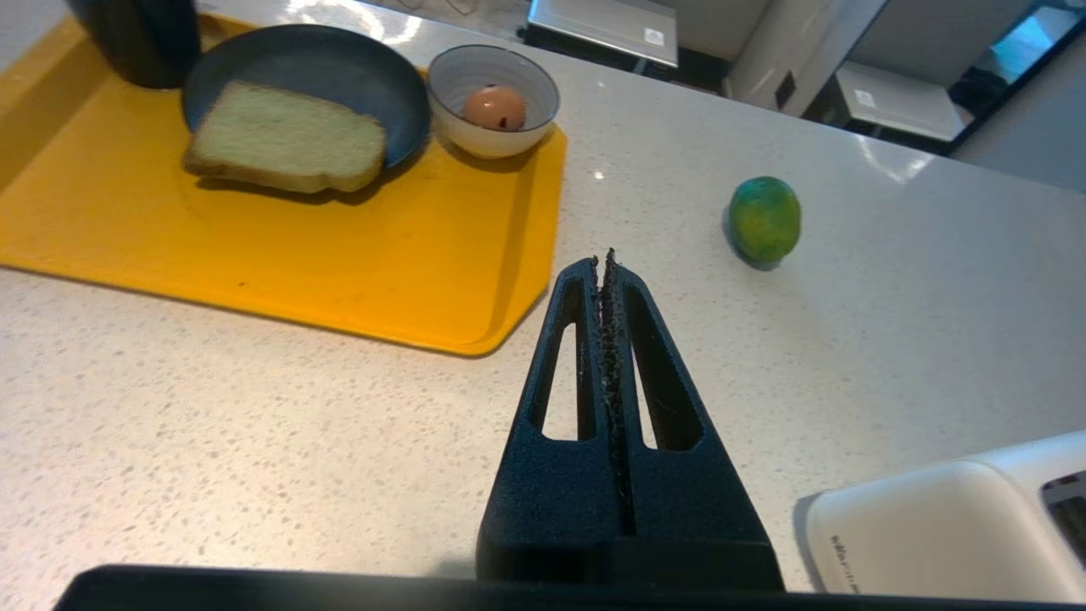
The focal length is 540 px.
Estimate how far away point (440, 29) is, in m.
0.587
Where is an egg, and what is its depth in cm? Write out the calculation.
Position in the image: (495, 107)
Edges: (464, 104), (525, 110)
Apparent size = √((525 − 464)² + (110 − 104)²) = 61 px
True size ≈ 5.5 cm
Distance from the camera = focal length × true size / apparent size = 540 × 5.5 / 61 = 48.7 cm
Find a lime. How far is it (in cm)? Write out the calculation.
Position in the image: (765, 219)
Edges: (734, 191), (793, 249)
Apparent size = √((793 − 734)² + (249 − 191)²) = 83 px
True size ≈ 7.4 cm
Distance from the camera = focal length × true size / apparent size = 540 × 7.4 / 83 = 48.1 cm
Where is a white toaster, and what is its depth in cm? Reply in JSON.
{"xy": [951, 527], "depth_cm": 27.2}
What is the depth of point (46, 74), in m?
0.410
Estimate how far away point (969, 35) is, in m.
1.823
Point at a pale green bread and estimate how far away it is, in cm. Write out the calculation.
Position in the image: (288, 137)
Edges: (199, 125), (383, 157)
Apparent size = √((383 − 199)² + (157 − 125)²) = 187 px
True size ≈ 13.7 cm
Distance from the camera = focal length × true size / apparent size = 540 × 13.7 / 187 = 39.6 cm
